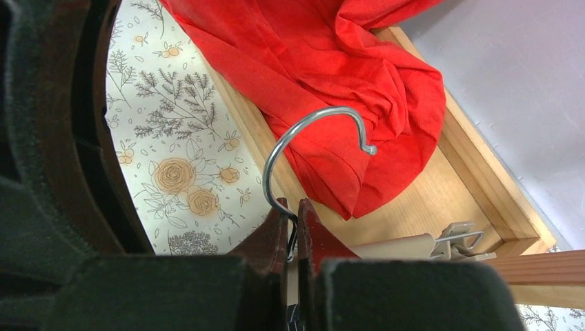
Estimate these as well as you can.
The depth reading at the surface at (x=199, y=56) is thirty-six centimetres.
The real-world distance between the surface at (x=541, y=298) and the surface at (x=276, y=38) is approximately thirty-one centimetres.
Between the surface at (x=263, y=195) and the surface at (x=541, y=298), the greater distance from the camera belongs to the surface at (x=263, y=195).
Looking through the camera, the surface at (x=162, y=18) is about thirty-seven centimetres away.
